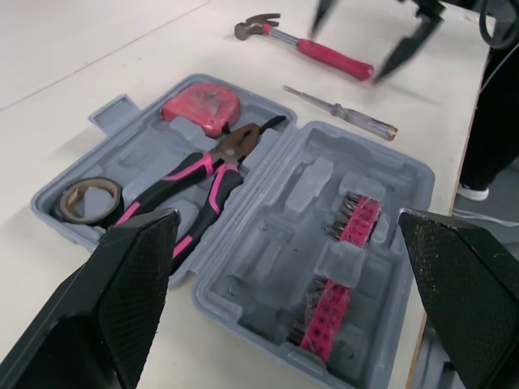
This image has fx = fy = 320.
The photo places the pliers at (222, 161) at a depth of 10.3 inches.
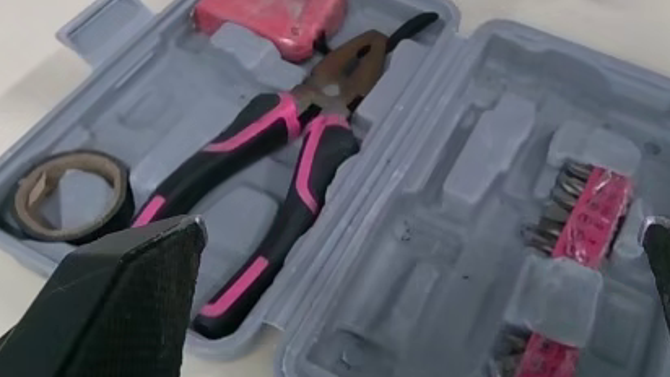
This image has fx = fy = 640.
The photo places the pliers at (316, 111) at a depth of 10.6 inches.
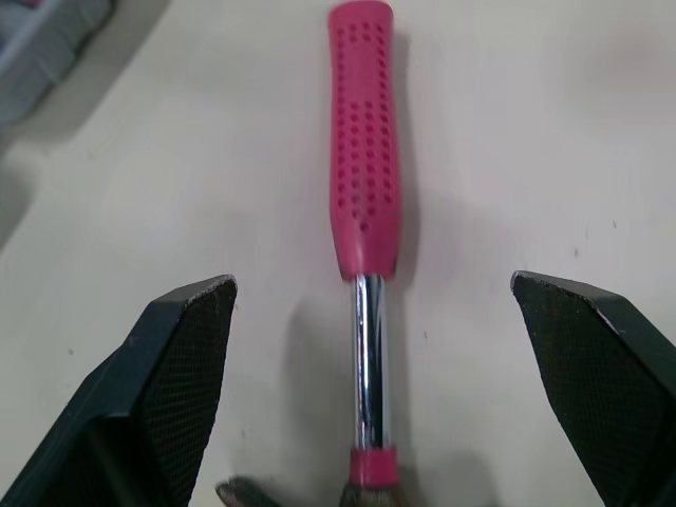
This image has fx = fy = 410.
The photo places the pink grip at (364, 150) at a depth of 4.4 inches.
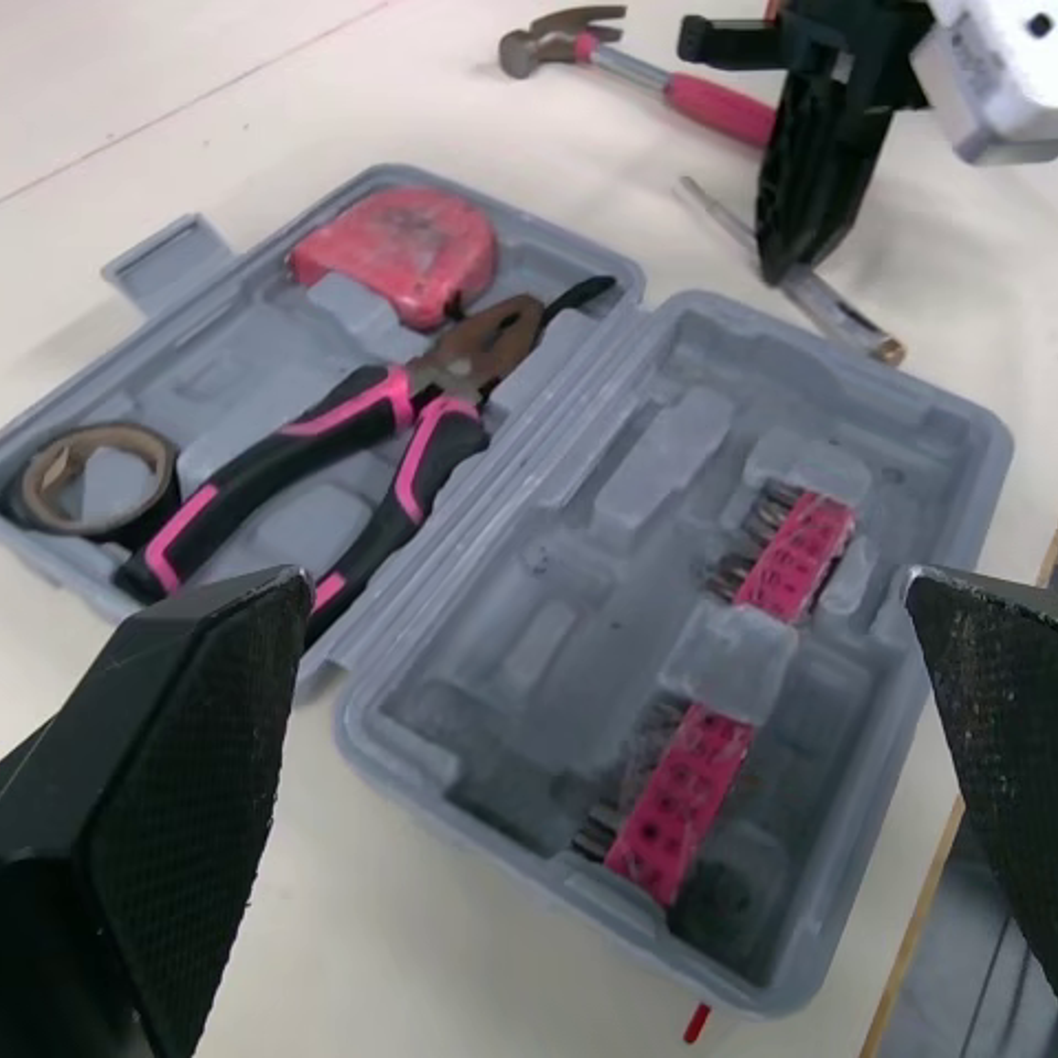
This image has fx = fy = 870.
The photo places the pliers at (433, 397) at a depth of 10.7 inches.
